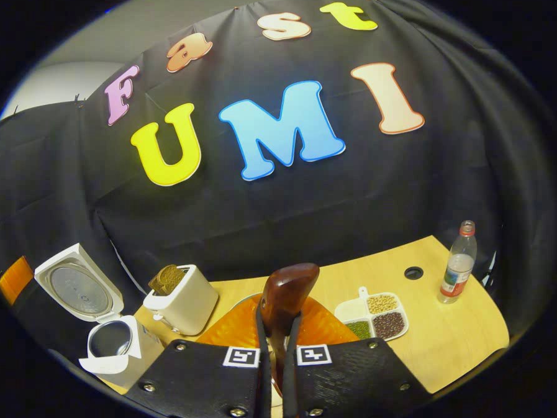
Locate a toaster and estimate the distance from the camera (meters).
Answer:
(181, 304), 0.408 meters

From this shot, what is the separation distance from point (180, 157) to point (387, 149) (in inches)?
27.39

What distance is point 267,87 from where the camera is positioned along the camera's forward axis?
526 mm

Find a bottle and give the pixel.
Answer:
[456,263]

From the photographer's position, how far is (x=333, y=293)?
47.7cm

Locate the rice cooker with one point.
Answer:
[116, 348]

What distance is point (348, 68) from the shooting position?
0.465 metres

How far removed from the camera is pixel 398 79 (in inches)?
17.33

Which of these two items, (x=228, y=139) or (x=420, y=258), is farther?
(x=228, y=139)

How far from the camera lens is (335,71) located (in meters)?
0.479

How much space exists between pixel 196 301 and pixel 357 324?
42.3 cm

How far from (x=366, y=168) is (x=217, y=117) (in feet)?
1.686

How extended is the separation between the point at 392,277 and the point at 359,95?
615mm

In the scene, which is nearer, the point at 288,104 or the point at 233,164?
the point at 288,104

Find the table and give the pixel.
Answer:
(453,330)

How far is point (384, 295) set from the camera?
38.9 centimetres

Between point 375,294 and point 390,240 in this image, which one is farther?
point 390,240

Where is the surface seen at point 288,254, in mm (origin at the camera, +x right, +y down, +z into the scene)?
(36, 185, 691)

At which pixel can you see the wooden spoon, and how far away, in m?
[286,295], 0.090 m

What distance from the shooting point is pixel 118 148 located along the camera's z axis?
62.2 cm

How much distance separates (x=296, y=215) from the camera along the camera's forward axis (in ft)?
2.107

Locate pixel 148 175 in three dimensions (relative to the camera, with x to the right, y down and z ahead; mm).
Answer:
(-509, -150, 654)
